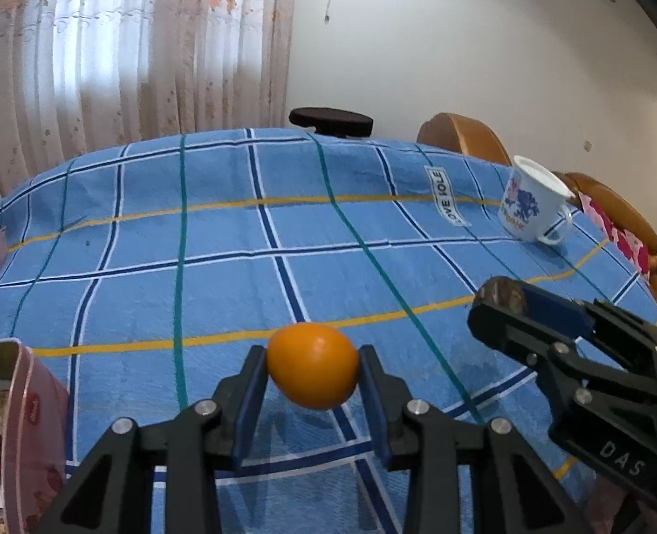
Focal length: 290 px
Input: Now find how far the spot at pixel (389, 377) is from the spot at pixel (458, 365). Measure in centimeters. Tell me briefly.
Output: 9.8 cm
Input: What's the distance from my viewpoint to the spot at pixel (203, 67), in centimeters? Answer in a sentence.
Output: Its depth is about 111.1 cm.
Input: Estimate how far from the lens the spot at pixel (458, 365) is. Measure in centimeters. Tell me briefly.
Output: Roughly 16.3 cm.
